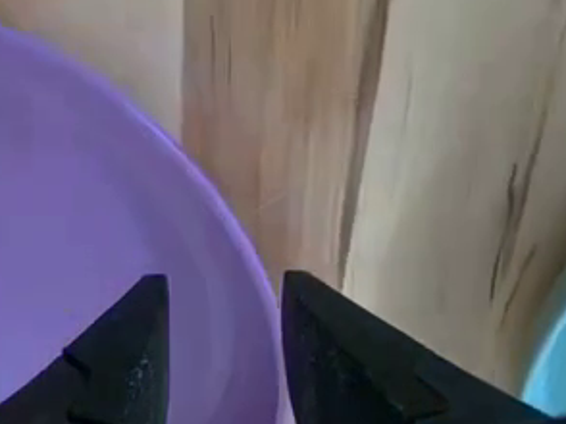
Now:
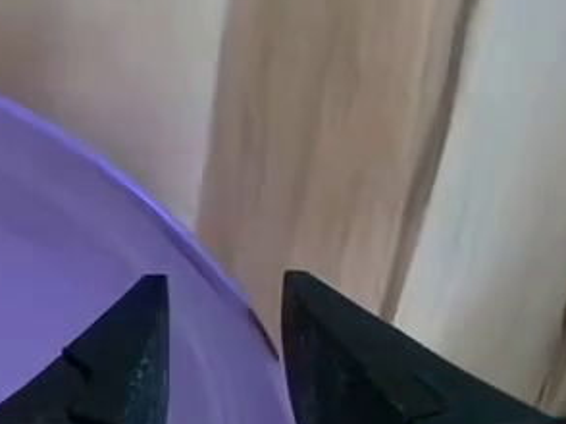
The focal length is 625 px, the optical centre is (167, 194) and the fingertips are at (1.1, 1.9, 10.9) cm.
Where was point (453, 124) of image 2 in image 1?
[390, 19]
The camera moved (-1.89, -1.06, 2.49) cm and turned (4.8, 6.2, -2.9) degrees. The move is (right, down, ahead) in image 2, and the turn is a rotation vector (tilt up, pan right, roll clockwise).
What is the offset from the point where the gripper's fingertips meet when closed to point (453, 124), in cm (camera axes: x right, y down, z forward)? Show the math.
Match in image 1: (390, 19)
Lens distortion: small
Corrected for the turn = (390, 19) rotated by (-4.8, -6.2, 2.9) degrees = (320, 88)
Disparity in x = 320 - 453 = -133 px
Pixels from centre = 320 - 167 = 153 px
Depth = (focal length · move right - pixels from centre · move ahead) / disparity = (625 · (-1.89) - 153 · 2.49) / (-133) = (-1181.25 - 380.97) / (-133) = -1562.22 / (-133) = 11.7 cm
Right of the camera = (x - centre x) · depth / focal length = (453 - 167) · 11.7 / 625 = 5.4 cm
Down from the camera = (y - centre y) · depth / focal length = (124 - 194) · 11.7 / 625 = -1.3 cm
From the fingertips = (right, down, depth) - fingertips = (5.4, -1.3, 11.7) - (1.1, 1.9, 10.9) = (4.3, -3.2, 0.8) cm
Between the fingers? no
